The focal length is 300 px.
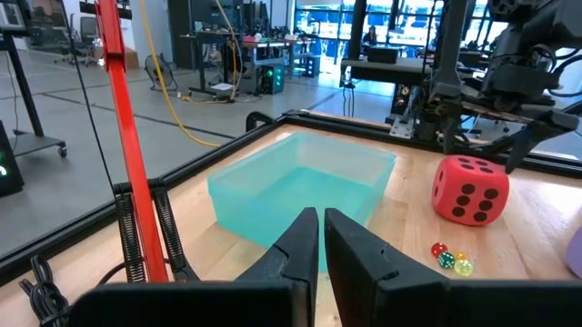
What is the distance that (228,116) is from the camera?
3.66 meters

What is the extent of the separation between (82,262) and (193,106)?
155.92 inches

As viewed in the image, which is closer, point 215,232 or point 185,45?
point 215,232

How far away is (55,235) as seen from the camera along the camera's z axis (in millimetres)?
327

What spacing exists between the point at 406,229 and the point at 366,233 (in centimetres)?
36.6

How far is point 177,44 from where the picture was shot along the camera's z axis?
5.16 m

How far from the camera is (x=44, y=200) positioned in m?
1.83

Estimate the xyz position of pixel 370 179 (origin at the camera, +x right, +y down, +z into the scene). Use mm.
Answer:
(133, 22, 508)

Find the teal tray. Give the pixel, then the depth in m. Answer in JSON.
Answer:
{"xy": [301, 182], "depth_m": 0.515}

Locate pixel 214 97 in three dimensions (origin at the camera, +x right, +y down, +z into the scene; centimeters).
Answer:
(-120.2, -105.2, 447.0)

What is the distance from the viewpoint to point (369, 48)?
3.873ft

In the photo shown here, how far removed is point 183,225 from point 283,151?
0.682 feet

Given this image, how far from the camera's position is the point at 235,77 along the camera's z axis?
461.3 cm

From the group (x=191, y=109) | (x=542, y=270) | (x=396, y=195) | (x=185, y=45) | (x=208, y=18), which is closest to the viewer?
(x=542, y=270)

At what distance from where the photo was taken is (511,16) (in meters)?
0.41

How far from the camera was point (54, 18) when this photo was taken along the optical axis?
13.822 ft

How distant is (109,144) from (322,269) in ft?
9.51

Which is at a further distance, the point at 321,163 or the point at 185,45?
the point at 185,45
